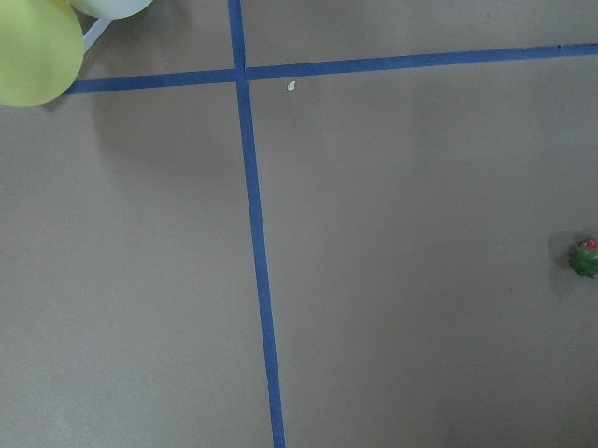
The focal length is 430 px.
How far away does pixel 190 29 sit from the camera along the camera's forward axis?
1.109ft

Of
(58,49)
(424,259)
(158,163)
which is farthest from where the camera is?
(424,259)

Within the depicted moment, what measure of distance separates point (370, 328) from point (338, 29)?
0.811ft

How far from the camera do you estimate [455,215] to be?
0.37 metres

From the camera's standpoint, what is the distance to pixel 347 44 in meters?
0.35

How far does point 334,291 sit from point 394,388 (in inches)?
4.00

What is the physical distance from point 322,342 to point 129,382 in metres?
0.16

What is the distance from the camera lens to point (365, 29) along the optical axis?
348 mm

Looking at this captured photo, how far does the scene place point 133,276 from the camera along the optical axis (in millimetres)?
351

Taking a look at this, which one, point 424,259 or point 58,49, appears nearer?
point 58,49

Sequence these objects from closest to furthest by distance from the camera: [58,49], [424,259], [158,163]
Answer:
[58,49]
[158,163]
[424,259]

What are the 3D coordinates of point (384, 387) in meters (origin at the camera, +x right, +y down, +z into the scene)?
(0.074, 0.140, 0.376)

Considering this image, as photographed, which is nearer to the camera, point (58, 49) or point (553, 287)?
point (58, 49)

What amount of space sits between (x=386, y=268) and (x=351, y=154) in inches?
3.93

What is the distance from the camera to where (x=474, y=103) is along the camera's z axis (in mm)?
361

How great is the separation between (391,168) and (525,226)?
129 mm

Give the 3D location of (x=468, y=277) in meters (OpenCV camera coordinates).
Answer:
(0.145, 0.044, 0.374)

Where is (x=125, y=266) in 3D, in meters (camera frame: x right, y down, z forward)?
(-0.140, 0.032, 0.350)

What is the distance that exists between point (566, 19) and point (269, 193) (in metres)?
0.29

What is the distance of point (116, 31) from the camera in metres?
0.33

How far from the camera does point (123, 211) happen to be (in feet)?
1.14

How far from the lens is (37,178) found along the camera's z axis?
0.34 metres
